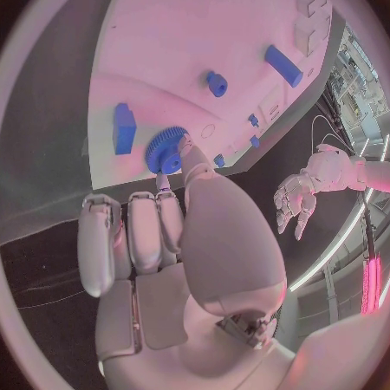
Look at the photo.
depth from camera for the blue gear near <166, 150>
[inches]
4.7 inches.
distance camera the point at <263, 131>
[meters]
0.285 meters.
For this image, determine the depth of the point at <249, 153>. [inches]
15.6 inches.
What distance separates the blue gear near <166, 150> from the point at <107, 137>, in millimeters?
60 millimeters.
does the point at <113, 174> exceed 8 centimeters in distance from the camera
Yes.
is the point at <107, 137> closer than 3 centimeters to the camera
No.
